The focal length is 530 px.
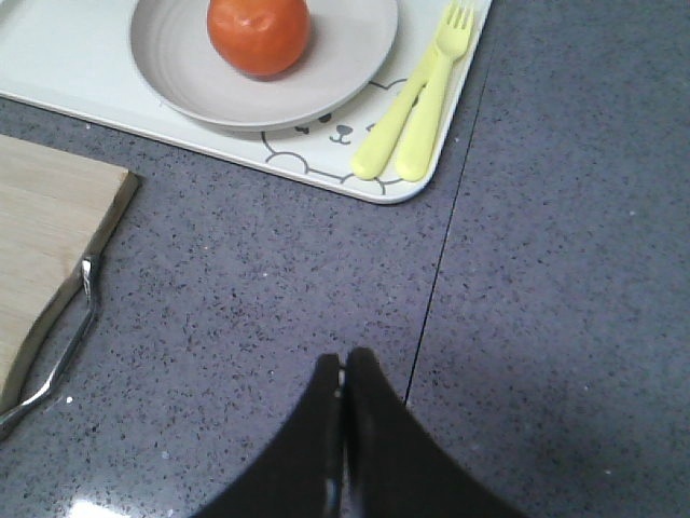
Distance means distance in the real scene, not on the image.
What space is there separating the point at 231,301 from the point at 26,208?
15.0 centimetres

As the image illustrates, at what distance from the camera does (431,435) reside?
29.6 cm

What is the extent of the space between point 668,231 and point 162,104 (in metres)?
0.361

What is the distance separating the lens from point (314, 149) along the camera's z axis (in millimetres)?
377

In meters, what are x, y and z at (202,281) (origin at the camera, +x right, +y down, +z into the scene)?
(-0.090, 0.022, 0.341)

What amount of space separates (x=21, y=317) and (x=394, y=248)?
0.754 feet

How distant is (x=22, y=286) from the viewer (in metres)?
0.327

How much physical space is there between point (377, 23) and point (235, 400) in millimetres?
306

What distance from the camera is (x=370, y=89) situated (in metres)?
0.399

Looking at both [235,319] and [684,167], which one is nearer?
[235,319]

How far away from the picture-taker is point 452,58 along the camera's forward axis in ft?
1.287

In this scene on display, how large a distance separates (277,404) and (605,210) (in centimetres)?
24.3

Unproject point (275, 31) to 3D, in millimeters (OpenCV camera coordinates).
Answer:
(-45, -145, 362)

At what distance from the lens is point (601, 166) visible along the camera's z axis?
36.5 centimetres

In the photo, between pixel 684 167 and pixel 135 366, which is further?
pixel 684 167

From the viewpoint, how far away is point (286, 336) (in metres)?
0.324

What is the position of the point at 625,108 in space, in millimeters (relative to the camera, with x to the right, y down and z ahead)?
(204, -99, 385)

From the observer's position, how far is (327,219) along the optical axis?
1.169 feet

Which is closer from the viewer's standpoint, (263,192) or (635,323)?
(635,323)

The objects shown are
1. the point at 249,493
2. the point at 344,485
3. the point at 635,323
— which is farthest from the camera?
the point at 635,323

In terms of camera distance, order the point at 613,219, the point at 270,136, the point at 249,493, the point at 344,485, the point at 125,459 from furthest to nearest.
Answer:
1. the point at 270,136
2. the point at 613,219
3. the point at 125,459
4. the point at 344,485
5. the point at 249,493

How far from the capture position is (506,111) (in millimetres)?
388

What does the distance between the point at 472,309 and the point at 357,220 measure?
9.4 centimetres
